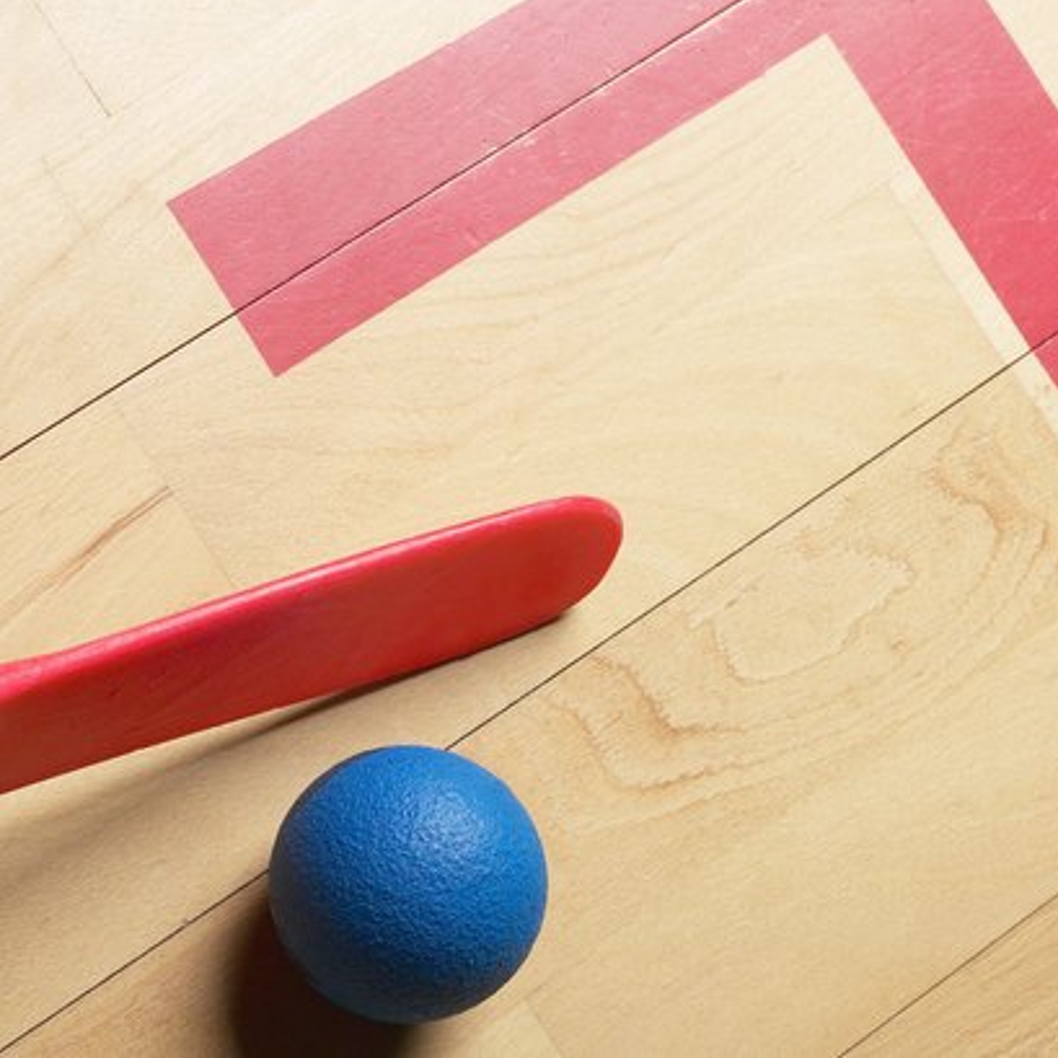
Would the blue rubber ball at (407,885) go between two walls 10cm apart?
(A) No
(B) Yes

(B)

